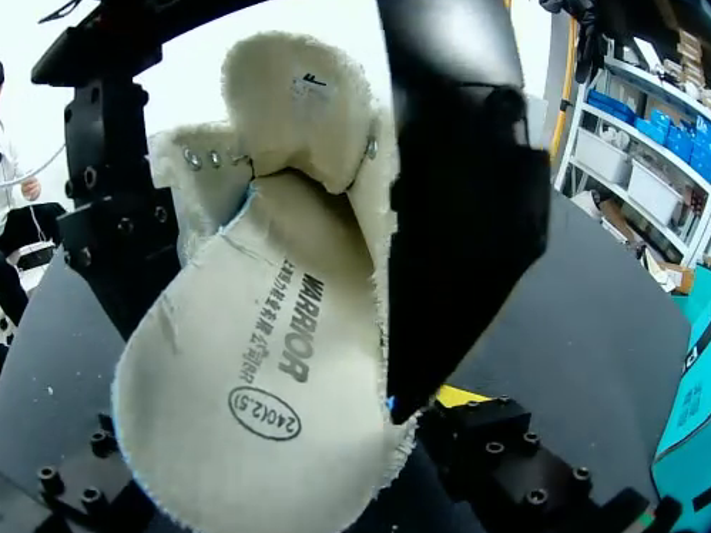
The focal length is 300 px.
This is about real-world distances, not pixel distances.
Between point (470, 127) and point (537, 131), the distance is 51.6 cm.
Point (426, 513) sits 8.5 cm from the camera.
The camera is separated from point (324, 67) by 12.2 cm.
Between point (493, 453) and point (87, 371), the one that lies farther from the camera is point (87, 371).
